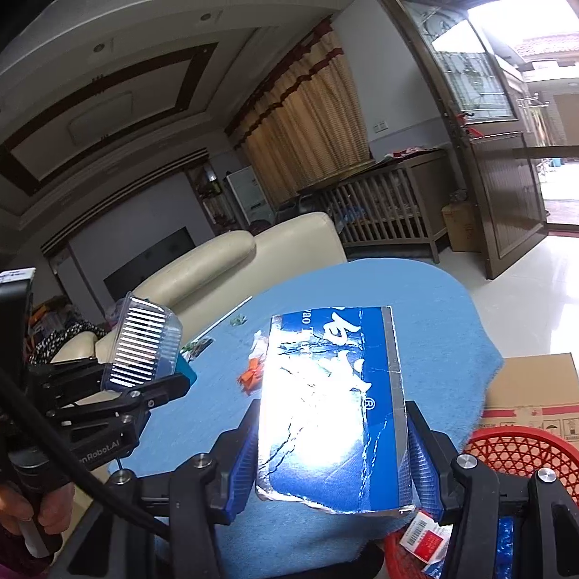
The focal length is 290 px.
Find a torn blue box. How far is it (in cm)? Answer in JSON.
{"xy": [333, 401], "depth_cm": 10.6}
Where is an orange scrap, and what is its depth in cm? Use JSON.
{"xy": [251, 376], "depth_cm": 48.4}
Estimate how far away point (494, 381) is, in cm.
47.1
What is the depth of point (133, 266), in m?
3.577
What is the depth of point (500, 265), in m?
1.573
